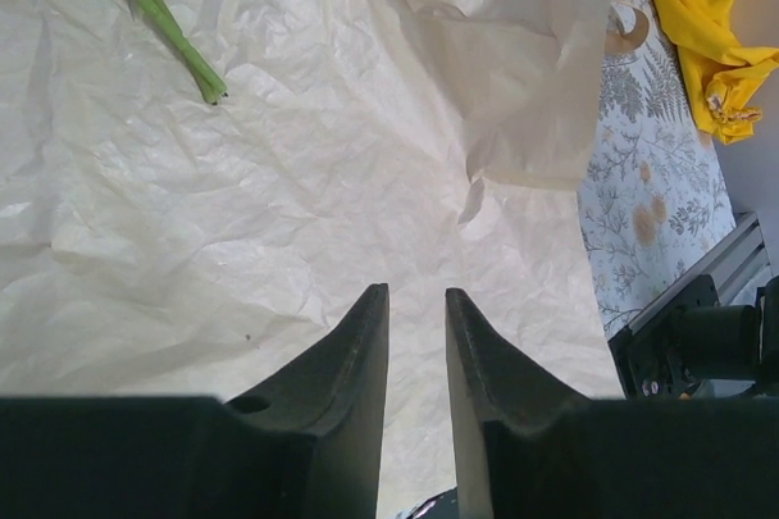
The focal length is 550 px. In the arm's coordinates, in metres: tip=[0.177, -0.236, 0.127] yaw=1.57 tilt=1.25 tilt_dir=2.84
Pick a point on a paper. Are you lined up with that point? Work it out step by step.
Paper: at (140, 236)
Going straight down, the gripper lands at: (241, 325)
Gap right in the picture ≈ -0.045 m
Gap up in the picture ≈ 0.031 m
Picture right, in the arm's axes = (cos(yaw), sin(yaw)) = (cos(1.57), sin(1.57)) = (0.001, 1.000)
Picture up, in the arm's axes = (-sin(yaw), cos(yaw)) = (-1.000, 0.001)
Move = gap right × picture right + gap up × picture up = -0.045 × (0.001, 1.000) + 0.031 × (-1.000, 0.001) = (-0.031, -0.045) m
New position = tip + move = (0.177, -0.236) + (-0.031, -0.045) = (0.146, -0.281) m
Length of the move = √((-0.031)² + (-0.045)²) = 0.055 m
Lined up (within 0.02 m)? 0.055 ≥ 0.02, so no
